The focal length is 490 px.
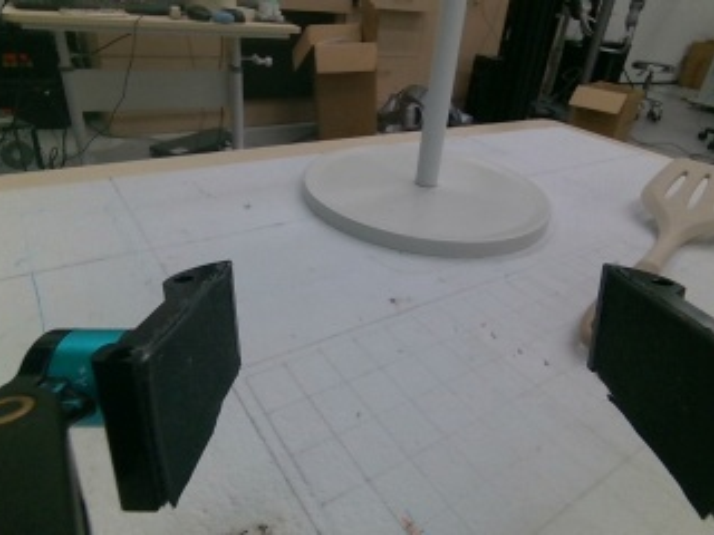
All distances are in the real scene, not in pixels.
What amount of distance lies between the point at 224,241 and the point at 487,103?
297.4 centimetres

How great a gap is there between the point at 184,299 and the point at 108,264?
24.2 cm

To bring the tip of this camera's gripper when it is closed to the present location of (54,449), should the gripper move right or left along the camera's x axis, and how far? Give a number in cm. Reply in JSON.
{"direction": "left", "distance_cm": 4.6}

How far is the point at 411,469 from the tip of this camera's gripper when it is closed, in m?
0.103

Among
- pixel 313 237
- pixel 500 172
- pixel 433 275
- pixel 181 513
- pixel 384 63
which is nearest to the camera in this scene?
pixel 181 513

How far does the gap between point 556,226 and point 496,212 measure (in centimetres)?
5.7

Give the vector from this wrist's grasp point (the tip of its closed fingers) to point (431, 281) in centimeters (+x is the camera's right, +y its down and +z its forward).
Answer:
(3.5, 0.2, 19.2)

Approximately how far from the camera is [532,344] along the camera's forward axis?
0.851ft

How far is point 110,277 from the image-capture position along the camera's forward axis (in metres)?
0.283

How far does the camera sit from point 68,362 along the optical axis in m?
0.078

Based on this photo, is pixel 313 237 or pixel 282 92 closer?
pixel 313 237

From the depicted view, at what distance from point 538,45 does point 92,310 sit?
2.866 metres

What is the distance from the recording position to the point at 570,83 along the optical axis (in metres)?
3.564

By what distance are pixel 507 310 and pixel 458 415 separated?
93 millimetres

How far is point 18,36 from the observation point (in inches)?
89.70

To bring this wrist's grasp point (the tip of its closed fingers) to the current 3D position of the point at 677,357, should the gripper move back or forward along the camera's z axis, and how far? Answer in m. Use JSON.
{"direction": "back", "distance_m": 0.036}

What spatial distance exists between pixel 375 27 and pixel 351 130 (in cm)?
56.1

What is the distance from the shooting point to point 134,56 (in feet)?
6.879

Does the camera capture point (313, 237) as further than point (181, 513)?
Yes

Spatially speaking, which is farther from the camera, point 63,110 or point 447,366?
point 63,110

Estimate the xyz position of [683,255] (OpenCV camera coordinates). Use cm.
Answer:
(25.5, -1.0, 36.9)

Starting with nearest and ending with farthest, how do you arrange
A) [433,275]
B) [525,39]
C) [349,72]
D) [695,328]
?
[695,328] → [433,275] → [349,72] → [525,39]

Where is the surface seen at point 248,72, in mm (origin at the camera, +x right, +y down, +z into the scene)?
(-557, -1009, 2508)

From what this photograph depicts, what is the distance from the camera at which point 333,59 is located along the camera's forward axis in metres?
2.097

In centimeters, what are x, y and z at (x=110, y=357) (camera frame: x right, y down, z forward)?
(-3.4, 1.2, 6.7)

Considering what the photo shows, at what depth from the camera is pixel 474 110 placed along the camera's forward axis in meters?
3.132

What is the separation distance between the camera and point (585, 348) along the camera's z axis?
0.849ft
